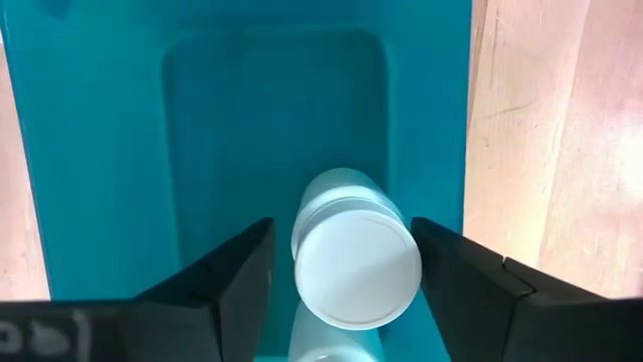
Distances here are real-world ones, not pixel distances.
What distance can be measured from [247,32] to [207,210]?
87 mm

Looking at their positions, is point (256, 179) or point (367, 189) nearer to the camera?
point (367, 189)

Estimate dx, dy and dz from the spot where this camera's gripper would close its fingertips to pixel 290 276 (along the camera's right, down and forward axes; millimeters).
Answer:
(-26, 31, 58)

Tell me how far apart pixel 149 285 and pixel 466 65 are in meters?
0.19

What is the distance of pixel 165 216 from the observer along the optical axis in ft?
0.54

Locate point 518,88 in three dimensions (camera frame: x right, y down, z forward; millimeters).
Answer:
(92, -42, 151)

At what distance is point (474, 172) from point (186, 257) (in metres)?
0.15

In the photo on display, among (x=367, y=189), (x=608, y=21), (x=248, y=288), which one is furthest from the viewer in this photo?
(x=608, y=21)

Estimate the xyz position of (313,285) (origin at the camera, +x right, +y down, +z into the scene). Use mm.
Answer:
(-2, 29, 89)

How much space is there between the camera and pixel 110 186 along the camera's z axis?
16.2cm

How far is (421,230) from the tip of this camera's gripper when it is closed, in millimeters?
23

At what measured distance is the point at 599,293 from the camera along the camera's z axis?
0.17 meters

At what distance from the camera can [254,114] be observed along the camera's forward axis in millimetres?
155

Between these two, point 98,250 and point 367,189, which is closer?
point 367,189

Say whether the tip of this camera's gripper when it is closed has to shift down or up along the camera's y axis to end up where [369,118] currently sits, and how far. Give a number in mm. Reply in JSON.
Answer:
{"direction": "up", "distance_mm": 48}

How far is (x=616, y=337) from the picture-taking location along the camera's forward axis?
0.135ft

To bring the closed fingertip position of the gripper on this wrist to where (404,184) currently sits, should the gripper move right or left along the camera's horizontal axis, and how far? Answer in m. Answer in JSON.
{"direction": "right", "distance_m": 0.030}

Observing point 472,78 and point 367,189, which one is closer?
point 367,189

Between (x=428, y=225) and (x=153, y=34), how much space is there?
14.4cm

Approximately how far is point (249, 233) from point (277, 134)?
0.246 feet

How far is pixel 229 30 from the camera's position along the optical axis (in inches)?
5.84

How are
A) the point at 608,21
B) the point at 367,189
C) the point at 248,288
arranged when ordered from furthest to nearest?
the point at 608,21 > the point at 367,189 > the point at 248,288

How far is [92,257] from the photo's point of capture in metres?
0.17

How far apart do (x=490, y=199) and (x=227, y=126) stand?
13.2 centimetres

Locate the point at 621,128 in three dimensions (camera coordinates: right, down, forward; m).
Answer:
(0.141, -0.024, 0.152)

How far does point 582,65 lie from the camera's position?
148mm

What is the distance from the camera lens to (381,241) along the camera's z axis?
0.287 ft
